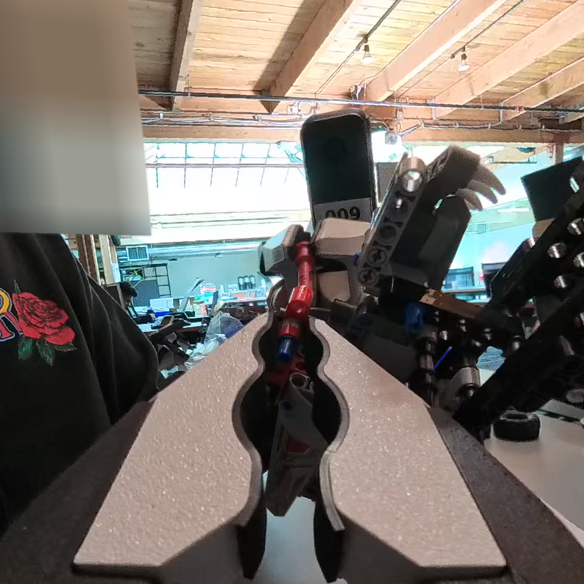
- Which of point <546, 241> and point <334, 542> is the camera farther from?
- point <546, 241>
- Which of point <209, 454> and point <280, 551> is the camera farther from?
- point <280, 551>
- Which of point <538, 0> and point <329, 317> is the camera farther from?
- point <538, 0>
- Quick one: depth of point <25, 287>?
- about 32.7 centimetres
- How distant is point <280, 551> from point <538, 0>?
- about 576.5 centimetres
- Checking: how far is point <209, 454> from point <546, 241>?
- about 11.0 centimetres
